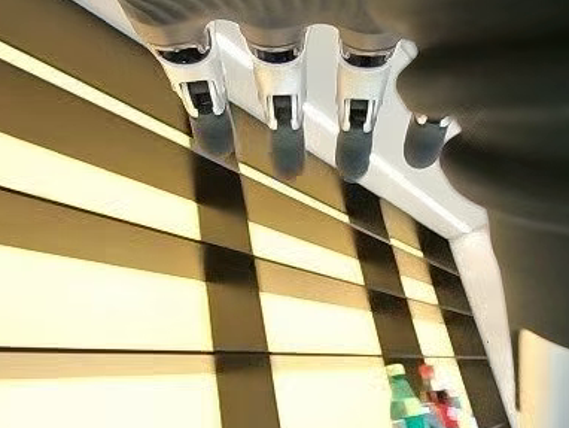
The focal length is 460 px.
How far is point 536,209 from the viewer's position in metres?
0.055

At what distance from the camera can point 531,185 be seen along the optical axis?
0.055m

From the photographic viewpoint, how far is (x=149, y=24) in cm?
10.0

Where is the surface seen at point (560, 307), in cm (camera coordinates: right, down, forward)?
(3.7, 1.3, 6.0)

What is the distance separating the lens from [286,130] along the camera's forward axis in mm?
180

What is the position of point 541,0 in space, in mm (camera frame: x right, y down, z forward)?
(25, -21, 46)

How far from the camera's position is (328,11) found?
3.30 inches

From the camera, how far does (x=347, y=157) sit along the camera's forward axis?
184 mm

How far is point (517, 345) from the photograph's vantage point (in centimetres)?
7.0

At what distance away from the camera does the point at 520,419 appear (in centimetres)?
7.6

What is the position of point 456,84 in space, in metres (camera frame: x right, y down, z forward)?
(0.021, -0.016, 0.057)

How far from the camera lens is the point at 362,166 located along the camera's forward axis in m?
0.184
